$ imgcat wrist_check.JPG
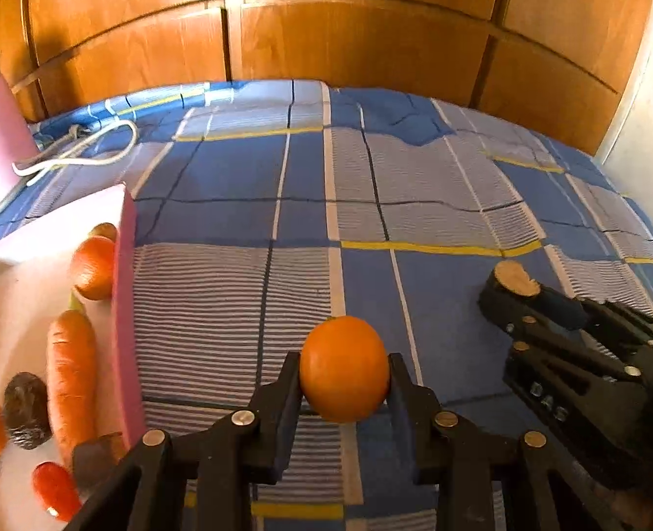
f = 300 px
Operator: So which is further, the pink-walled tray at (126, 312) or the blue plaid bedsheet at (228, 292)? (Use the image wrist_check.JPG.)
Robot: blue plaid bedsheet
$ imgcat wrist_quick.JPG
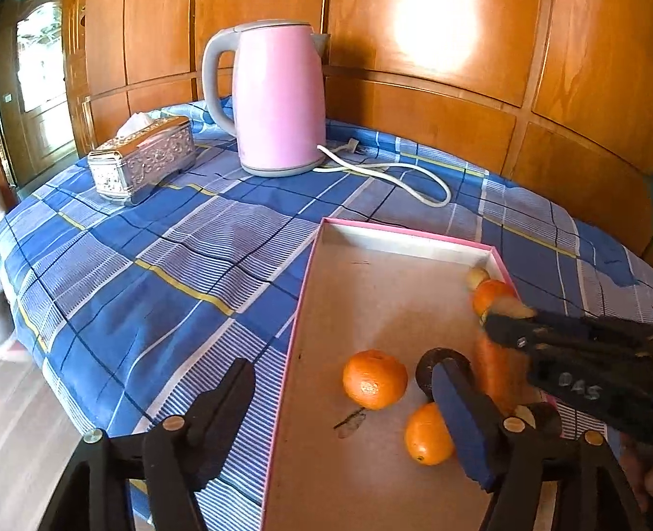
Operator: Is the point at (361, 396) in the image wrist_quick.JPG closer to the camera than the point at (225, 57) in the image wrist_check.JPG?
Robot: Yes.
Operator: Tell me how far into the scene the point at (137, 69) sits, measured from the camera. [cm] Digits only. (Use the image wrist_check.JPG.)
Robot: 31.8
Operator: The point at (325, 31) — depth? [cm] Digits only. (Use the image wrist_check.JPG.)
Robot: 32.5
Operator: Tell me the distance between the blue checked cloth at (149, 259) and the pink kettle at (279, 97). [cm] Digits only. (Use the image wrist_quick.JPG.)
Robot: 27.3
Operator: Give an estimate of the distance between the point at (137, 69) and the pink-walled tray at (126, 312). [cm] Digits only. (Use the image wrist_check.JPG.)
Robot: 41.6
